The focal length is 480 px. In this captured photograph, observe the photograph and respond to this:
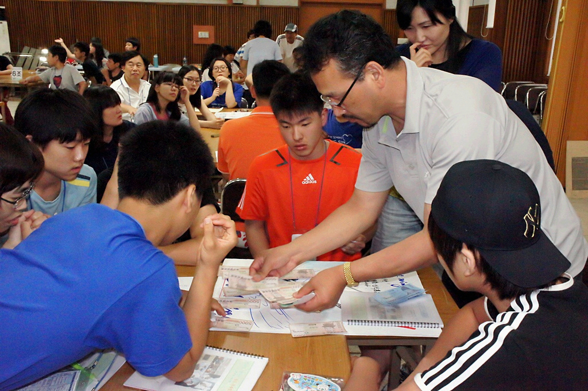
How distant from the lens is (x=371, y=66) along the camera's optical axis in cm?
137

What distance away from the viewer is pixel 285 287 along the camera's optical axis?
1.67m

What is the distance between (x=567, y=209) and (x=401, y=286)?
59 cm

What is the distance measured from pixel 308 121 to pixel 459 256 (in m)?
1.28

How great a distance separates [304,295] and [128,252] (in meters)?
0.64

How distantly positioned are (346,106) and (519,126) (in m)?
0.49

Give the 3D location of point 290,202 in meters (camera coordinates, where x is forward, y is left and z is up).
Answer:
(2.25, 0.02, -0.03)

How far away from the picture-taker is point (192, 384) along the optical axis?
1.18 metres

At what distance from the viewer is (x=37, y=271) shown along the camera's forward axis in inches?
40.6

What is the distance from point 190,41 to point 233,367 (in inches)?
515

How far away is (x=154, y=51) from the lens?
1325 cm

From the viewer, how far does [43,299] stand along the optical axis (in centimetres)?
100

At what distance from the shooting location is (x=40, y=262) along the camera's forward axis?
3.38 feet

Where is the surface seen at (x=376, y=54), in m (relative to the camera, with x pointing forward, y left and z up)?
(1.37, -0.24, 0.41)

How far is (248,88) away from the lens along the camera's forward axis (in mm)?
6723

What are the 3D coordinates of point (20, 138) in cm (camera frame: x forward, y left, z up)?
(145, 84, 18)

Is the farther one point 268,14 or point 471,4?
point 268,14

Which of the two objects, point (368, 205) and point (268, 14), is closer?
point (368, 205)

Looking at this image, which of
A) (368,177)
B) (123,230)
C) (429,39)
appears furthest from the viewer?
(429,39)

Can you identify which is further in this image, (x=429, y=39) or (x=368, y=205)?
(x=429, y=39)

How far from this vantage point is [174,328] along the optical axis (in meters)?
1.09

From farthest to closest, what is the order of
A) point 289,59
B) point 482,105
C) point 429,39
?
1. point 289,59
2. point 429,39
3. point 482,105

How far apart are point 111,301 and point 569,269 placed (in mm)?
1230
